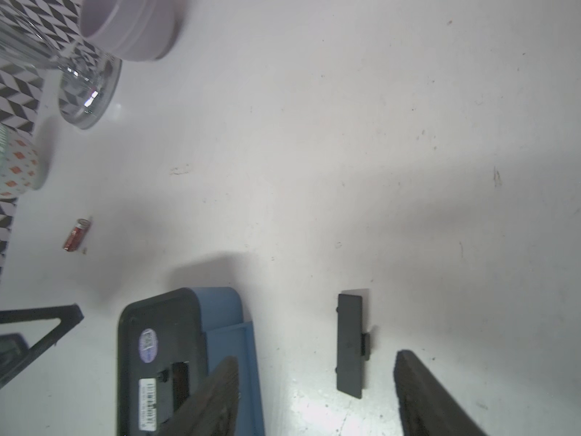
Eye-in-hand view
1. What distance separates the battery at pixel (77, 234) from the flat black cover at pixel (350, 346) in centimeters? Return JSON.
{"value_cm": 36}
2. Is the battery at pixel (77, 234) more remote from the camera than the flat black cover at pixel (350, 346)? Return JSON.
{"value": true}
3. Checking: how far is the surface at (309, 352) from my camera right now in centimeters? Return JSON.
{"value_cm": 16}
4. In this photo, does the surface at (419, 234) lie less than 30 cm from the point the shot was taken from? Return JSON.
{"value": true}
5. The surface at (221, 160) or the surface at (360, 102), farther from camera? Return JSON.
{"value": "surface at (221, 160)"}
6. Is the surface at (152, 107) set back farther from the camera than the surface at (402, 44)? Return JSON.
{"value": true}
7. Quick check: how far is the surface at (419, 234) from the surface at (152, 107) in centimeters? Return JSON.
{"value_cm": 33}
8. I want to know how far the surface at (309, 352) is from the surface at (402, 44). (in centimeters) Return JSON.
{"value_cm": 21}
